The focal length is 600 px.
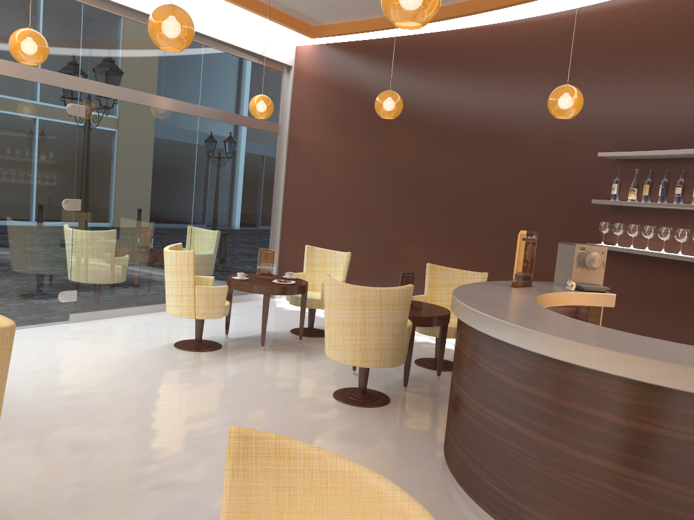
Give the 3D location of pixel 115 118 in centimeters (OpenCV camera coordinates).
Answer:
(-259, -158, 673)

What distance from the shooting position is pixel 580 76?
6180 millimetres

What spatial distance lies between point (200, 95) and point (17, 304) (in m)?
3.34

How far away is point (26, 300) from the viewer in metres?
6.17

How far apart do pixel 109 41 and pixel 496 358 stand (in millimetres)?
5629

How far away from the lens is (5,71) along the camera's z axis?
571 centimetres

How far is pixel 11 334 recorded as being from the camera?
7.92ft

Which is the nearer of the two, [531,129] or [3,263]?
[3,263]

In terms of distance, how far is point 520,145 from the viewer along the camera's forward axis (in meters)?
6.74

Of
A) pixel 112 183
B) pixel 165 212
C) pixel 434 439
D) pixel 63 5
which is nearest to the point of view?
pixel 434 439

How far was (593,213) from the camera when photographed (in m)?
6.03

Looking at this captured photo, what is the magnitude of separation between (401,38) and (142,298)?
467 cm

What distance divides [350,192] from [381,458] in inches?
200

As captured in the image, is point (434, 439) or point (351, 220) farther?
point (351, 220)

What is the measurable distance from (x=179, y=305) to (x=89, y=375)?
1.11 m

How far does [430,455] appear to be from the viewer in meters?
3.96

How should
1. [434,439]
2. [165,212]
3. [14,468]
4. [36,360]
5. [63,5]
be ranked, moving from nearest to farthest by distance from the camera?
[14,468] < [434,439] < [36,360] < [63,5] < [165,212]

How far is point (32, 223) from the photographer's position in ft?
20.1

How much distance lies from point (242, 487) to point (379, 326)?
3.09 m

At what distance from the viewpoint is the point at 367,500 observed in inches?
55.1

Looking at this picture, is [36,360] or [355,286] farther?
[36,360]

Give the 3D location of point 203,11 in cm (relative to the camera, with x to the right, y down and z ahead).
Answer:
(-177, -307, 743)

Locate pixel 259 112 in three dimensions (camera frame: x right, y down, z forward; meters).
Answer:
(-1.04, -1.76, 7.15)
